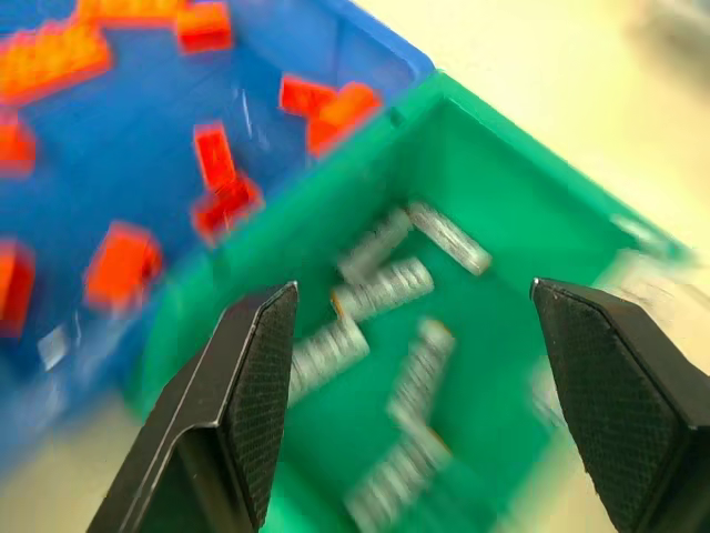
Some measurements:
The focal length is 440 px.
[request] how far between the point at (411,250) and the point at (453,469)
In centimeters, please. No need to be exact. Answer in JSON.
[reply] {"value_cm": 10}
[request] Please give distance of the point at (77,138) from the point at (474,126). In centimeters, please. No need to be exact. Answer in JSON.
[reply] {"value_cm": 21}
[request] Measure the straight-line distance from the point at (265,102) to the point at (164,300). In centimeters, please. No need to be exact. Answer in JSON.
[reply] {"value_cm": 16}
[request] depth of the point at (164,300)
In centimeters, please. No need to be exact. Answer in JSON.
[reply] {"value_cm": 13}
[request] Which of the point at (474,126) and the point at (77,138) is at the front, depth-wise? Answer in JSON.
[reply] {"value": "point at (474,126)"}
